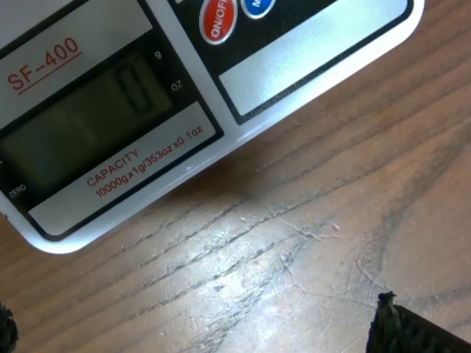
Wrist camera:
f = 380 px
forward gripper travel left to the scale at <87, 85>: 4.5cm
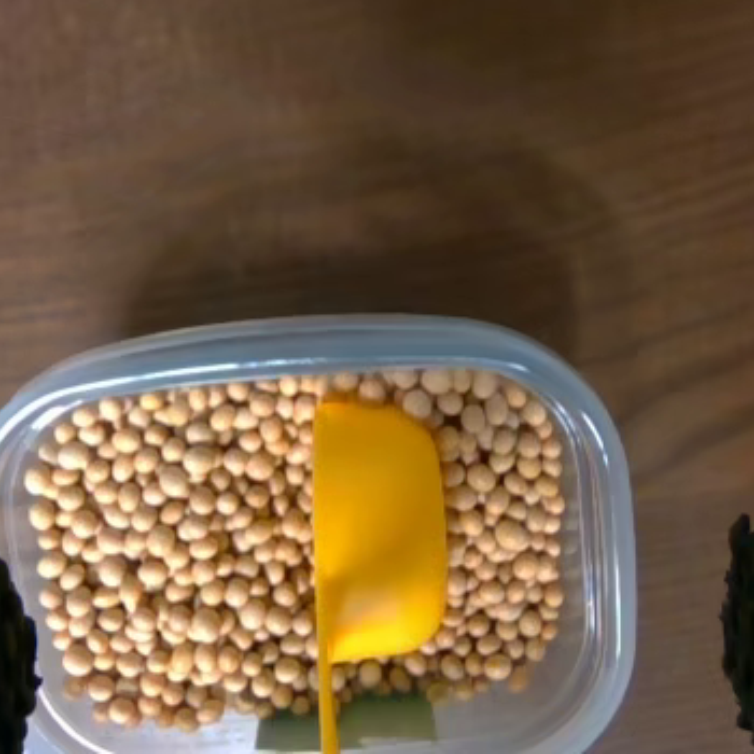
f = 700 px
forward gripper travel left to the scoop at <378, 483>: 6.7cm
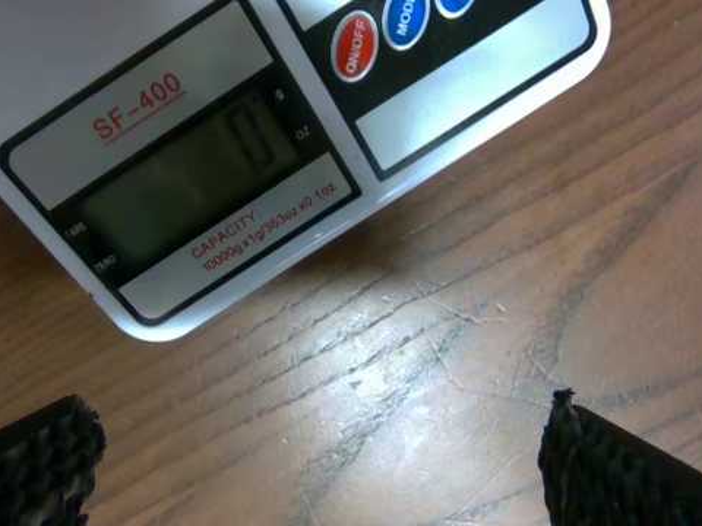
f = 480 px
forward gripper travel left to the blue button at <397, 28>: 5.6cm
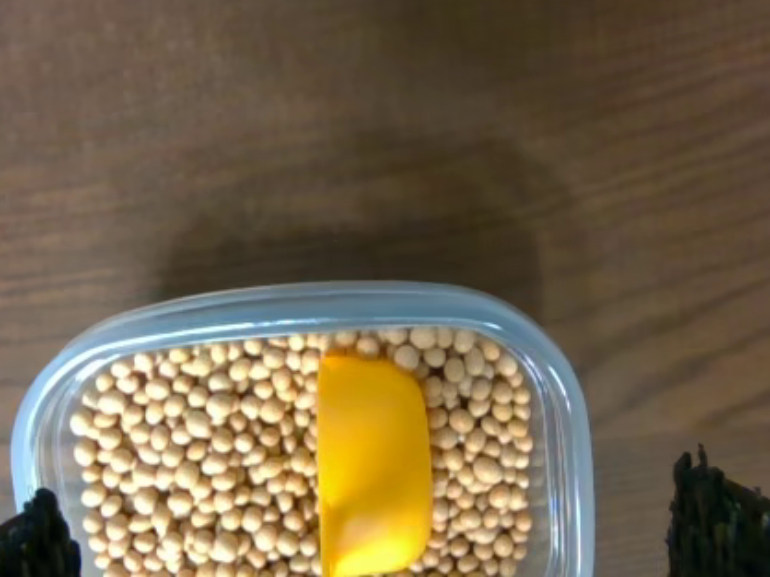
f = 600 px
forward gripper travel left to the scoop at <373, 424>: 6.8cm
